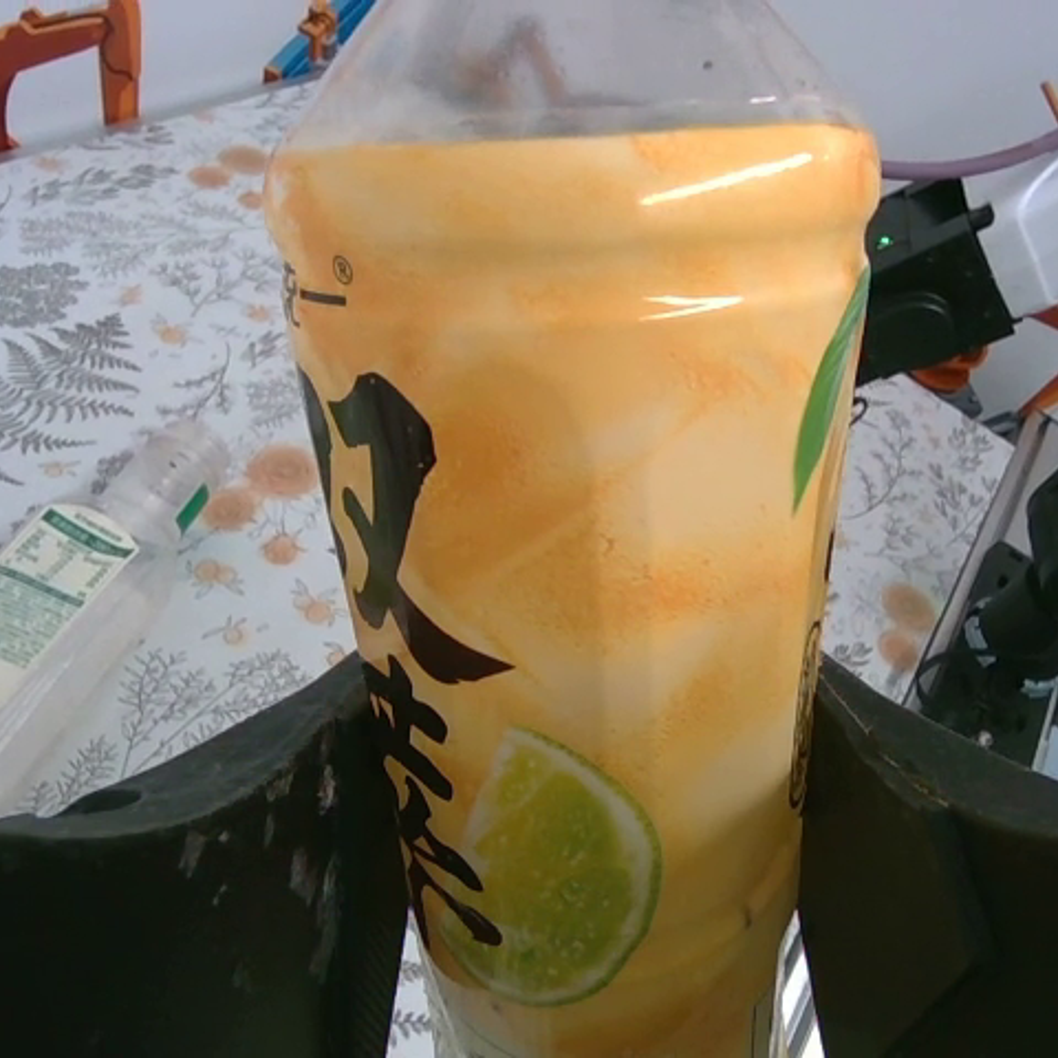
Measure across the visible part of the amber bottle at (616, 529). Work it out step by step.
Real size ≈ 5.1 cm
Edge pixels: (333, 529), (834, 529)
Size in the image = 834 - 333 = 501 px
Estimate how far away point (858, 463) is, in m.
0.662
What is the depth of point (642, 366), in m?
0.068
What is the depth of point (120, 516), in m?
0.392
